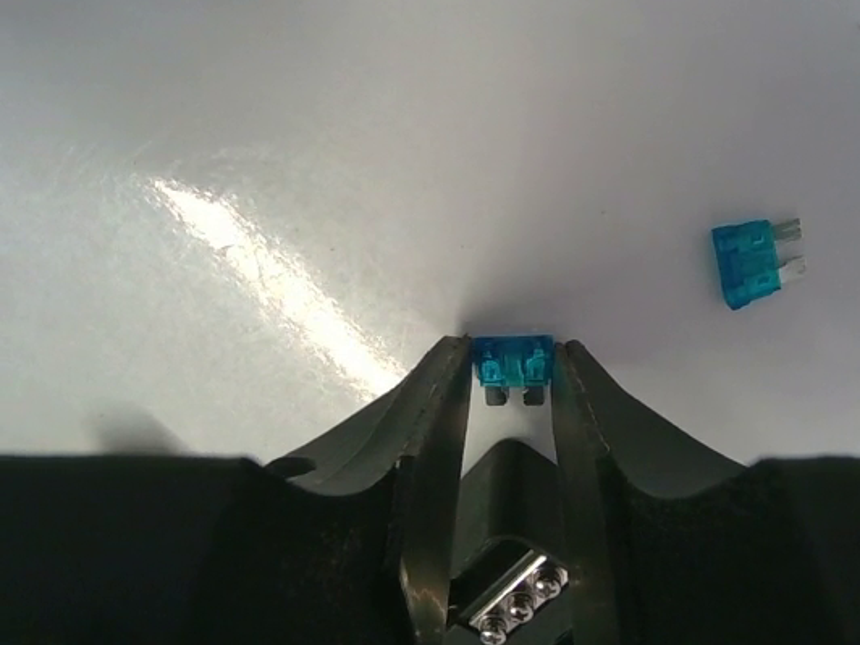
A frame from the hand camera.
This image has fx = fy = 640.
1. What distance along the pointing axis separates the jaws from the blue blade fuse seen at (752, 270) (inches)? Digits only.
0.3
2. Is the blue blade fuse seen at (752, 270) left or right of the robot hand?
right
